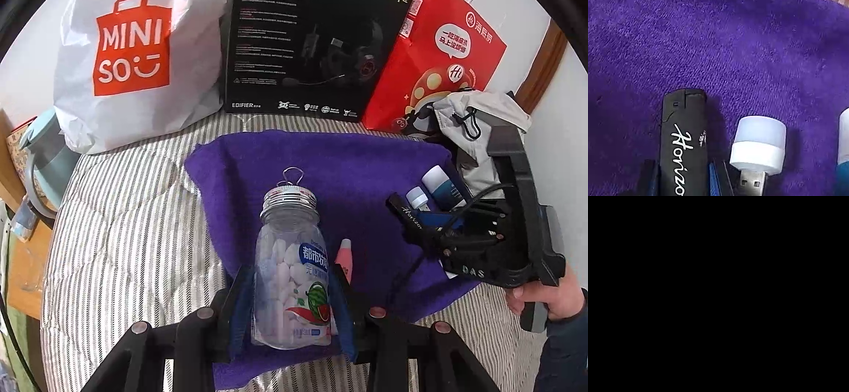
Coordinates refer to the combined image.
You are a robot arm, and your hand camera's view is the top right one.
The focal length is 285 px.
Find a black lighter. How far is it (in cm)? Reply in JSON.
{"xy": [684, 170], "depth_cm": 11.5}
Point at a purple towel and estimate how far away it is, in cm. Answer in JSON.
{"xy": [655, 13], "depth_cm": 16.5}
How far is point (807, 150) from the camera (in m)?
0.129
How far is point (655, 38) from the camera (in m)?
0.158
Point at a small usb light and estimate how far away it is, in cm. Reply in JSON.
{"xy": [755, 147], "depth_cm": 11.1}
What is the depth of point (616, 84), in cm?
14.7
